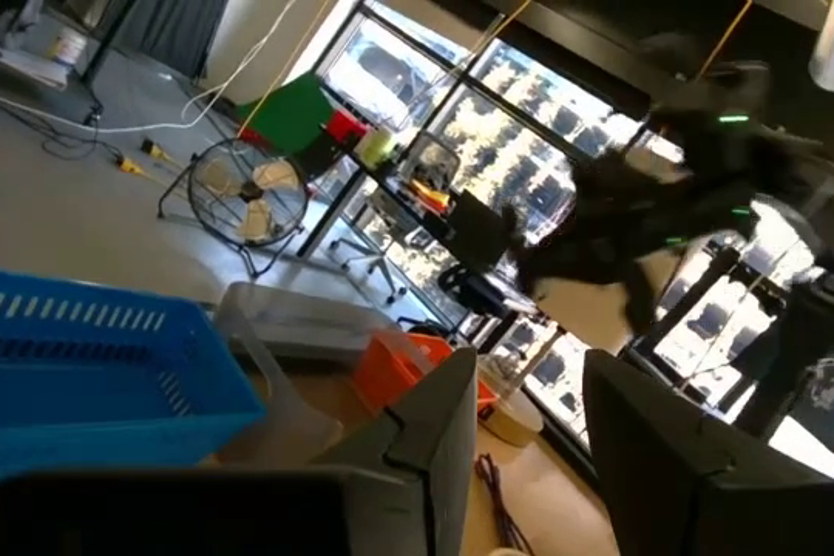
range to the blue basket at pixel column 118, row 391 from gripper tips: 31.9 centimetres
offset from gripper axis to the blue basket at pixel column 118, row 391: 24.1 centimetres left / 11.6 centimetres down
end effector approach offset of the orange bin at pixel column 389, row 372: 34.5 centimetres
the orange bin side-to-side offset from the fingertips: 10.4 centimetres left
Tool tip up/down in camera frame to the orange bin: down
